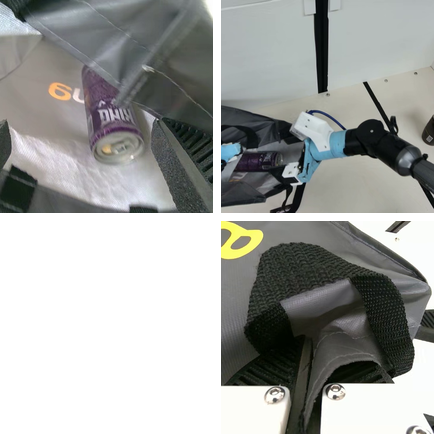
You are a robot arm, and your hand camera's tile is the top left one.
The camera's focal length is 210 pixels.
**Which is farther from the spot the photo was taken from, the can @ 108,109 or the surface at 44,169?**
the can @ 108,109

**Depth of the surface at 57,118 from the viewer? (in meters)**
0.258 meters

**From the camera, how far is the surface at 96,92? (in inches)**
10.5 inches

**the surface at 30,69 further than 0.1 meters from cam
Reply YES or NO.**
YES

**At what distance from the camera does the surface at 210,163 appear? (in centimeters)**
7.7 centimeters

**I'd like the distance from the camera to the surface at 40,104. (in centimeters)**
26.6 centimeters

